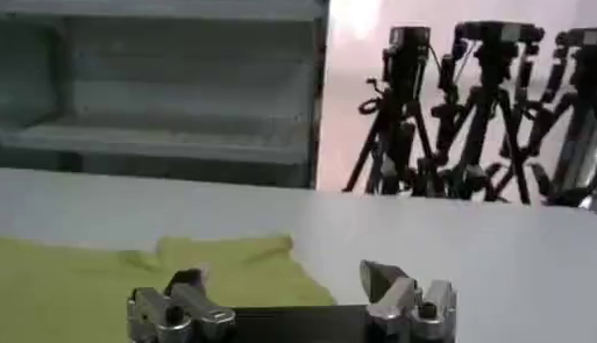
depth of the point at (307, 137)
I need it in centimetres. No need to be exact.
approximately 121 centimetres
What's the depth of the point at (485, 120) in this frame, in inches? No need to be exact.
approximately 46 inches
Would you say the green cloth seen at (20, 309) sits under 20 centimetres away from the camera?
no
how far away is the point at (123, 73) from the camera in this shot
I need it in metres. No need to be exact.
approximately 1.38 metres
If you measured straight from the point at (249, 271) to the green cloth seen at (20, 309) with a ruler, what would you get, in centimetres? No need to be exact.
approximately 20 centimetres
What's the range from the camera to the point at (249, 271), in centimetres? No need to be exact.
approximately 38 centimetres
